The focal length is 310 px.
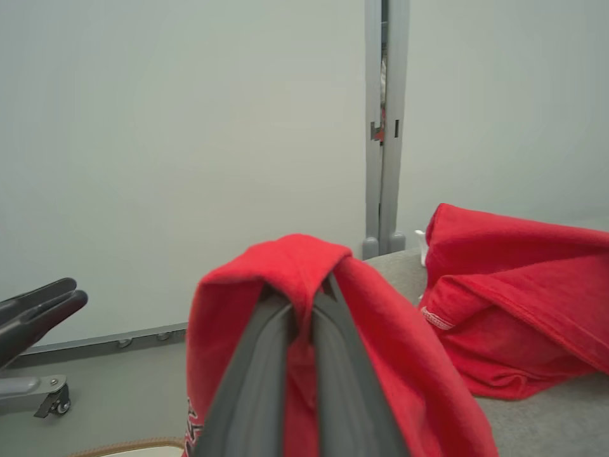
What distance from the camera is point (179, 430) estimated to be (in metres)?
0.59

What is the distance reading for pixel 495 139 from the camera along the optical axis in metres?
0.69

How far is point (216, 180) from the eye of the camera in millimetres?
627

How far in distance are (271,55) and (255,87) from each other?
0.06 meters

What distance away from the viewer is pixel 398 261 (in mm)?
441

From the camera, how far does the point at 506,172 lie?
730mm

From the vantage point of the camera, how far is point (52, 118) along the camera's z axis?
520mm

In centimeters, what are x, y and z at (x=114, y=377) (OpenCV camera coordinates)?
(-45.5, 35.8, 71.5)

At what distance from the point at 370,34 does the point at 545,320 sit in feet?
1.79

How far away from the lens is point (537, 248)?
0.801 ft

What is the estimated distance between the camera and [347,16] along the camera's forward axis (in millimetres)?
546

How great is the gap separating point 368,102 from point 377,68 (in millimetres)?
61

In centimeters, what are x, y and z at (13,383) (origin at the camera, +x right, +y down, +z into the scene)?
(-61.5, 32.7, 60.3)

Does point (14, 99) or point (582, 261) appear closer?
point (582, 261)

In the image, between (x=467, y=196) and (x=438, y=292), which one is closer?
(x=438, y=292)

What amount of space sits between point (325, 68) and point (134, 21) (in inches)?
13.12

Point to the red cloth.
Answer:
[291,273]

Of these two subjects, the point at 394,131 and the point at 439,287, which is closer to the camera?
the point at 439,287
